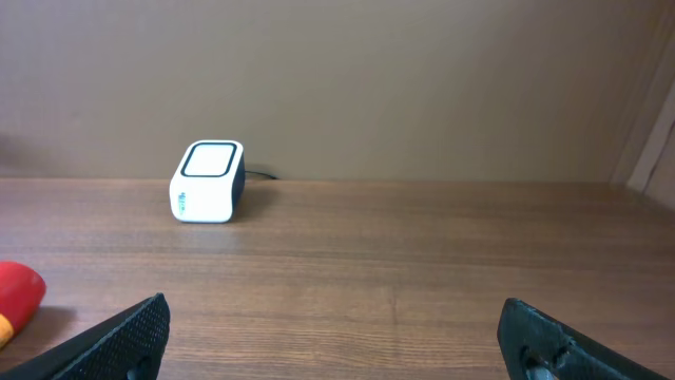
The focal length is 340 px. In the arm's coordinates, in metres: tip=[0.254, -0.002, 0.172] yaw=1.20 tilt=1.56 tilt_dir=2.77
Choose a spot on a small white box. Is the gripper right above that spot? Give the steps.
Small white box: pixel (209, 177)
Where the gripper would land: below the picture
Offset right in the picture ≈ -0.177 m
Offset up in the picture ≈ 0.376 m
Picture right, in the arm's axes = (cos(yaw), sin(yaw)) = (cos(1.20), sin(1.20)) = (0.362, 0.932)
Picture up, in the arm's axes = (-sin(yaw), cos(yaw)) = (-0.932, 0.362)
Move = offset right × picture right + offset up × picture up = -0.177 × (0.362, 0.932) + 0.376 × (-0.932, 0.362) = (-0.415, -0.029) m
Goal = tip + move = (0.254, -0.002) + (-0.415, -0.029) = (-0.161, -0.031) m
Length of the move = √((-0.415)² + (-0.029)²) = 0.416 m
Lined up (within 0.02 m)? 0.416 ≥ 0.02, so no
